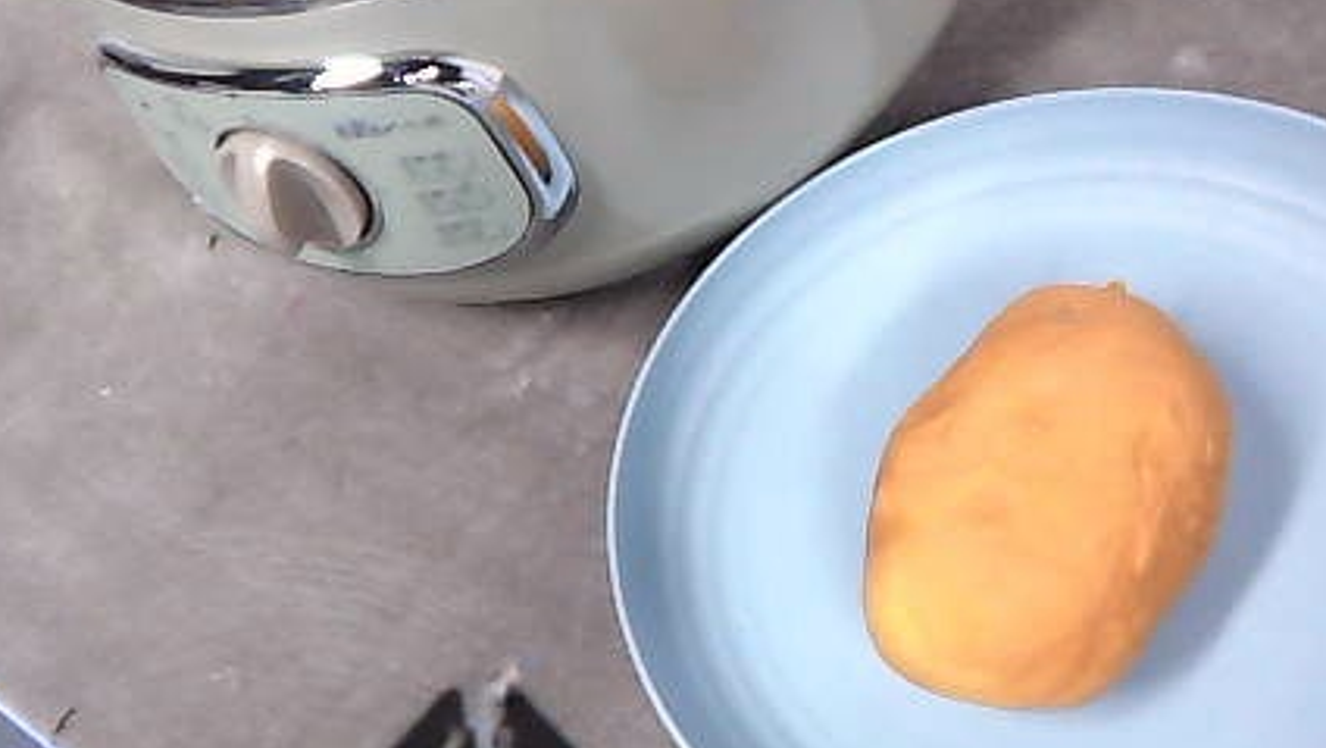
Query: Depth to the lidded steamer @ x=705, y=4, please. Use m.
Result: 0.299
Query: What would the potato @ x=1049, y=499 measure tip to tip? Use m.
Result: 0.087
